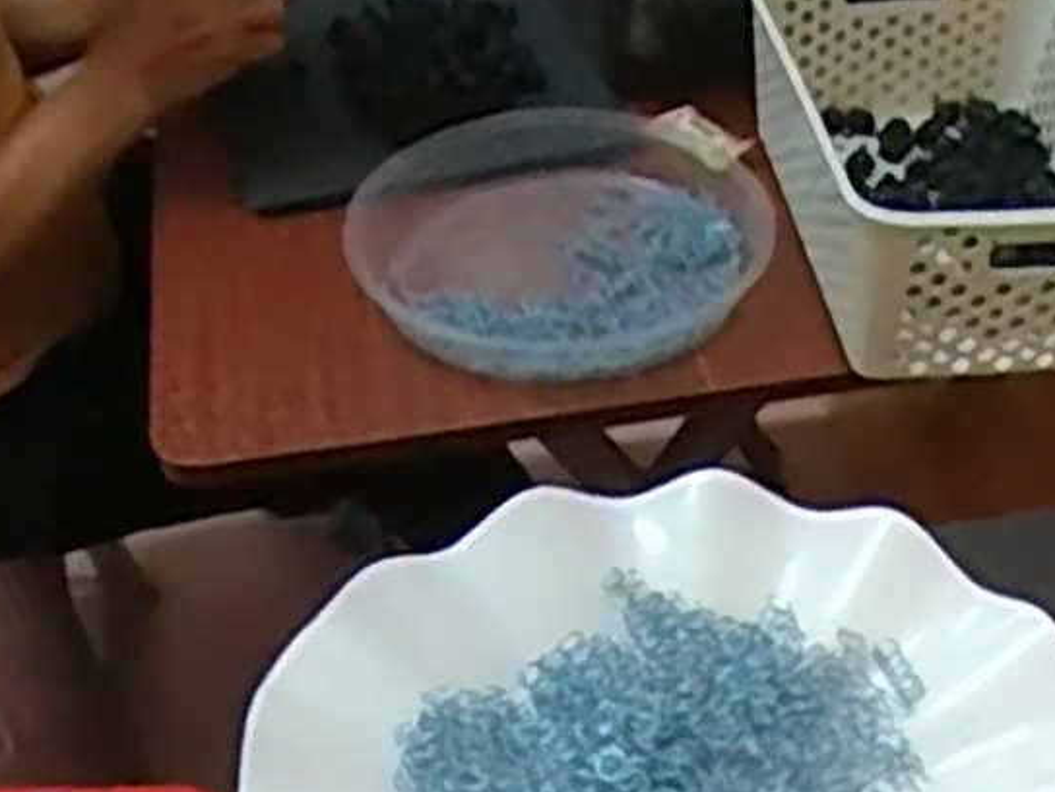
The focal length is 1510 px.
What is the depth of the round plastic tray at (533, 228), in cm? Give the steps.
Edges: (342, 244), (775, 244)
Physical span: about 24.7 cm
Span in pixels = 775 - 342 = 433 px
Distance from the camera = focal length * physical span / span in pixels = 1510 * 24.7 / 433 = 86.1 cm
